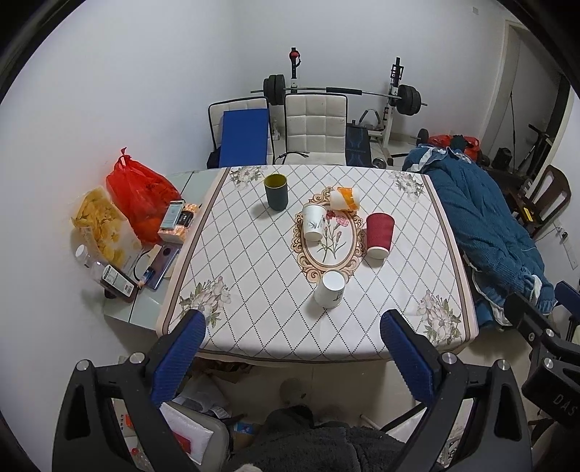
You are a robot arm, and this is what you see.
Q1. How far apart are the oval floral medallion near (339,249) and the dark green cup near (276,184) in real space, point to point?
Options: 13.9 centimeters | 28.2 centimeters | 6.8 centimeters
A1. 28.2 centimeters

Q2. What's the z-distance of the dark green cup from the camera?
Options: 68.4 centimeters | 33.0 centimeters
A2. 68.4 centimeters

Q3. In the real world, how wide is the dark green cup?
Options: 3.1 centimeters | 6.7 centimeters
A3. 6.7 centimeters

Q4. Let me know the length of the dark green cup.
Options: 26.4 centimeters | 5.6 centimeters | 12.2 centimeters | 57.4 centimeters
A4. 12.2 centimeters

